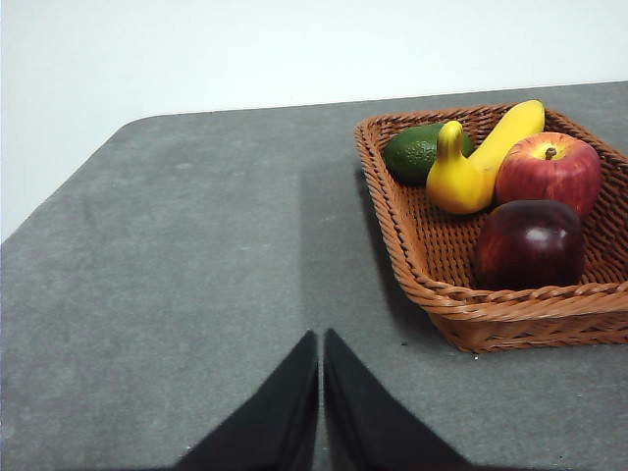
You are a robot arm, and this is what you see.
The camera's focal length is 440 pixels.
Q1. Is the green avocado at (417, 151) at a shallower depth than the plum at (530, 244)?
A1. No

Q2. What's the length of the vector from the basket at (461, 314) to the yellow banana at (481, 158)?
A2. Approximately 19cm.

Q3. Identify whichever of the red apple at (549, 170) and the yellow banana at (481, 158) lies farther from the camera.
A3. That's the yellow banana.

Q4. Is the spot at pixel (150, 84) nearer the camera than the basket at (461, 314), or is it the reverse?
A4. Should be the basket at (461, 314).

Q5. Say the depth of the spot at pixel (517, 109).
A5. Looks like 42cm.

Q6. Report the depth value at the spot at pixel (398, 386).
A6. Roughly 25cm.

